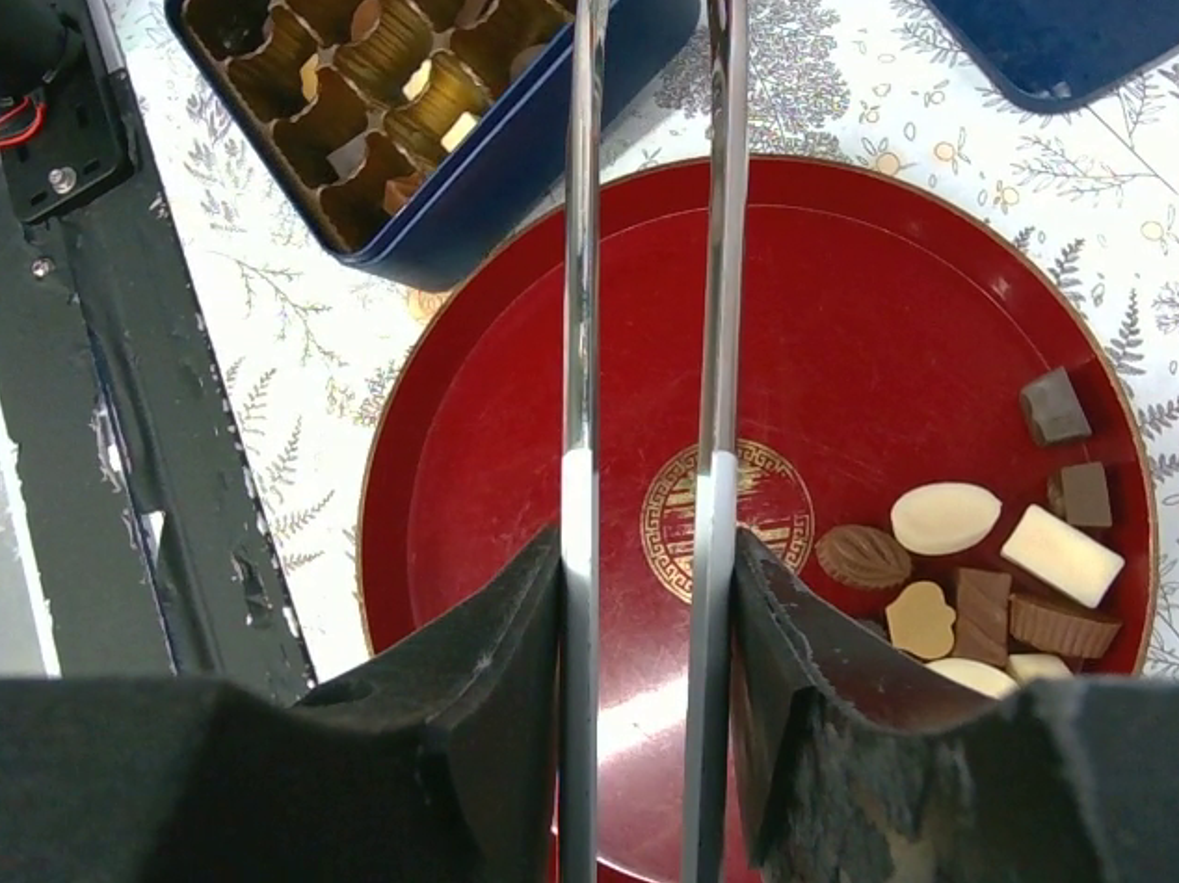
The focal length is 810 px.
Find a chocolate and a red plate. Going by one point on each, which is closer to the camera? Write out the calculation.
Chocolate: pixel (1053, 409), depth ≈ 28.6 cm
Red plate: pixel (904, 318), depth ≈ 32.8 cm
Comparison: 28.6 < 32.8
Closer to the camera: chocolate
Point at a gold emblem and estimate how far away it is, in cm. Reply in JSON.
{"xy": [774, 495], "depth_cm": 32.5}
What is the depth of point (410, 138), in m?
0.364
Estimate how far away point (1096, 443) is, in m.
0.293
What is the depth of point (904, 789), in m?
0.048
